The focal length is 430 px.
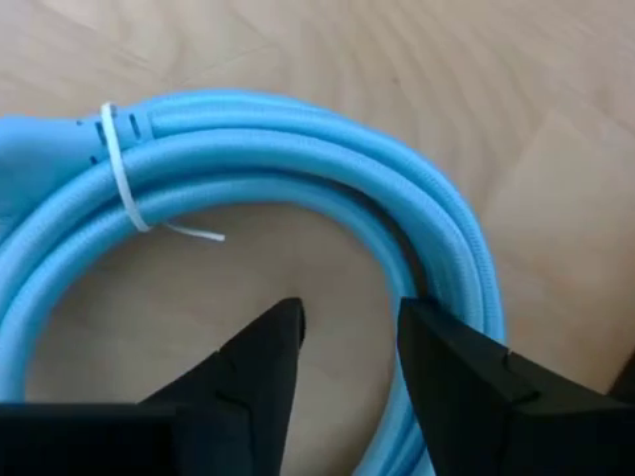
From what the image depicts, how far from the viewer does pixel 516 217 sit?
0.100 metres

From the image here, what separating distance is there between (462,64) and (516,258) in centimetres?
4.7

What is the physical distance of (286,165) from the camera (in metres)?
0.079

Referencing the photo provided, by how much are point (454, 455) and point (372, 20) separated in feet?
0.269

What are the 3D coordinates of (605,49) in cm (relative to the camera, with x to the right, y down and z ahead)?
(6.4, -4.2, 9.6)

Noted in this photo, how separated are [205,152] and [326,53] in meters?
0.031

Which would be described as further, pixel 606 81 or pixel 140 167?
pixel 606 81

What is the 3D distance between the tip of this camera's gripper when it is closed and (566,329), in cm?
5.8

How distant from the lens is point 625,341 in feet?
0.382

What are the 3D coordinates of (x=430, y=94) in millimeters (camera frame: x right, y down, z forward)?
(23, -30, 89)

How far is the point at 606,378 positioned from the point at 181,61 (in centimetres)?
13.2

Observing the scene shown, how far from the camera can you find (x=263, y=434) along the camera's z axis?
67mm

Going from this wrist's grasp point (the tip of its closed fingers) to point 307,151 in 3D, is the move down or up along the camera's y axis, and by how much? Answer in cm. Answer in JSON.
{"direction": "up", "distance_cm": 3.5}

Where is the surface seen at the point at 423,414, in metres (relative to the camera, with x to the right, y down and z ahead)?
(0.022, 0.036, 0.087)

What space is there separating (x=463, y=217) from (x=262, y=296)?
0.045 m

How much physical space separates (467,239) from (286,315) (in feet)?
0.134

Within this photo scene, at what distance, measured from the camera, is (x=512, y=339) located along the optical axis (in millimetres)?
108

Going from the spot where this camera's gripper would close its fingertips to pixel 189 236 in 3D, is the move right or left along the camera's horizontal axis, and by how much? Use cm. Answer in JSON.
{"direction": "left", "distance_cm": 3.3}

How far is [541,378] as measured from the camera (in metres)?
0.065

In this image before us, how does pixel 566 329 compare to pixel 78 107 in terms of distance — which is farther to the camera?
pixel 566 329

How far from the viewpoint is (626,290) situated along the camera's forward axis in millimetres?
113

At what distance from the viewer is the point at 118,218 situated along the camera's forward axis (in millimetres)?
76

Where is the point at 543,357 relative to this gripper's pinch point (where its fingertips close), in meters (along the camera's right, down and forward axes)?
(0.051, 0.012, 0.002)

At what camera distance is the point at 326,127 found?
0.260 feet

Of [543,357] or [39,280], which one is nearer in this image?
[39,280]
